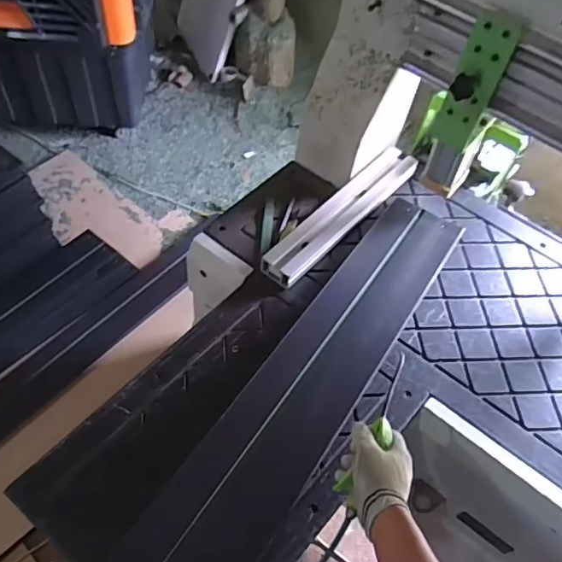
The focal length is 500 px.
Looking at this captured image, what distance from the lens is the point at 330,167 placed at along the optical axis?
115.0cm

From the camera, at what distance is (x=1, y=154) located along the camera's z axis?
61.47 inches

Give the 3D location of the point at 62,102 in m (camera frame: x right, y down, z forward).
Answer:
(-0.899, -0.693, 2.170)

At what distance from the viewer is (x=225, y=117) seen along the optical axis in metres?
2.46

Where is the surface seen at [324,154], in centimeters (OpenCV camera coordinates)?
(8.5, -24.8, 114.4)

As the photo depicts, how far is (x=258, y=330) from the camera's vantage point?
91.6 cm

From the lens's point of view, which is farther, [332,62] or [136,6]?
[136,6]

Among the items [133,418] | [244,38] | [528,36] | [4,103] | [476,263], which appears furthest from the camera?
[244,38]

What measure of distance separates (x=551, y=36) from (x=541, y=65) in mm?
37

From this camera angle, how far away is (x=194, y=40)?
2614 millimetres

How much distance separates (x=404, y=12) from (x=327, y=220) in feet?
1.17

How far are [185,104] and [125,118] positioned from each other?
37.7 centimetres

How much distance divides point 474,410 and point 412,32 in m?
0.66

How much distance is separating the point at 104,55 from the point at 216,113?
588 mm

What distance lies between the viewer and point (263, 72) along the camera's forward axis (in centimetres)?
249.3

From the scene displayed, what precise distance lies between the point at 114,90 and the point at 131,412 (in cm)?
167.6

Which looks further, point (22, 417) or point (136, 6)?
point (136, 6)

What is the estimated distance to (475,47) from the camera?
0.87 m

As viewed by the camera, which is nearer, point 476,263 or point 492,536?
point 492,536

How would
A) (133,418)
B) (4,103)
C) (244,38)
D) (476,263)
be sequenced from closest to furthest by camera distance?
(133,418) < (476,263) < (4,103) < (244,38)

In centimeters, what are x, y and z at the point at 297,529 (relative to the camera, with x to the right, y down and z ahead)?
(2.6, 37.7, 69.1)

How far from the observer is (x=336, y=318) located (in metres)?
0.89

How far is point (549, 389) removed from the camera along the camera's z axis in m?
0.90
